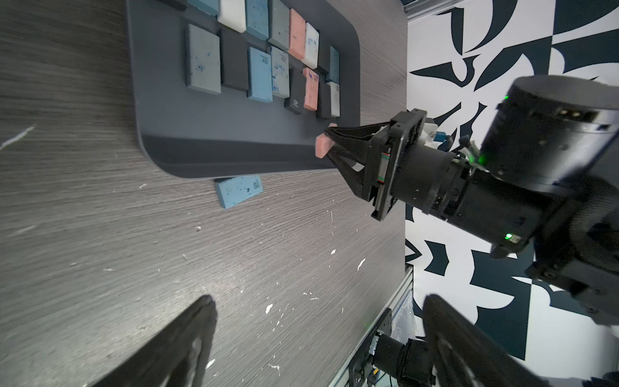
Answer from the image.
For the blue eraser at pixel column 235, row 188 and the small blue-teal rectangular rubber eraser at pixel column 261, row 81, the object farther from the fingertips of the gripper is the small blue-teal rectangular rubber eraser.
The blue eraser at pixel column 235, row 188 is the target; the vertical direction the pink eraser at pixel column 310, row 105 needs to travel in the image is down.
